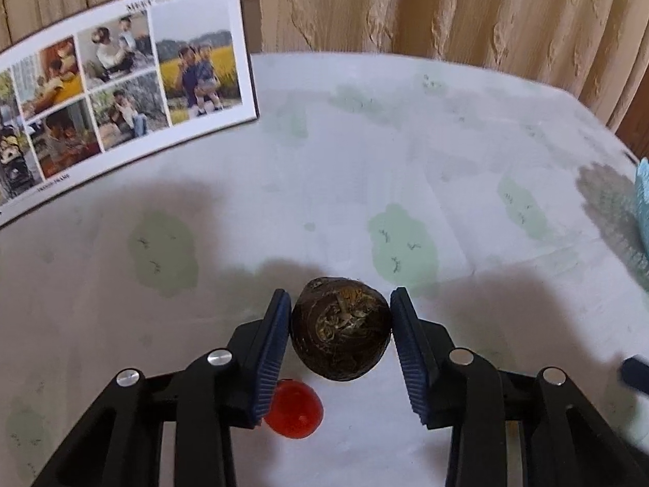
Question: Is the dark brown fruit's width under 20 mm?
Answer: nope

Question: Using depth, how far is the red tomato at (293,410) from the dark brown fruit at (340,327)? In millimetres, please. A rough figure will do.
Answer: 44

